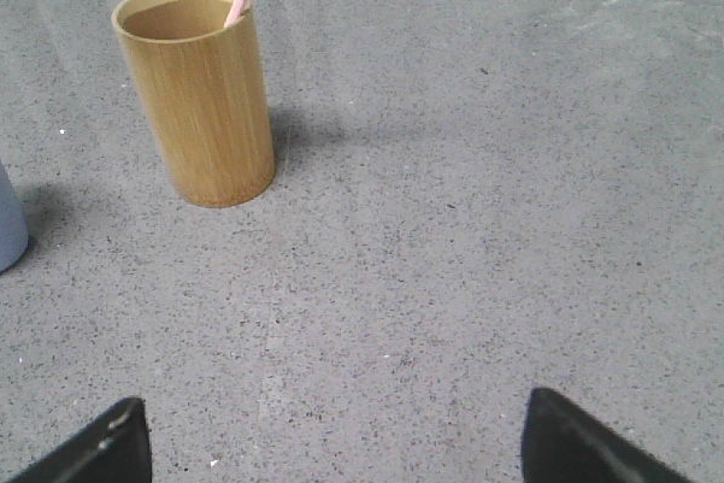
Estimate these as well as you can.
[INFO] the bamboo holder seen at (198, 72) lateral side relative to the gripper: left
[INFO] end effector approach offset of the bamboo holder (cm): 26.8
[INFO] gripper-frame vertical shift to the bamboo holder (cm; positive means up): 5.9
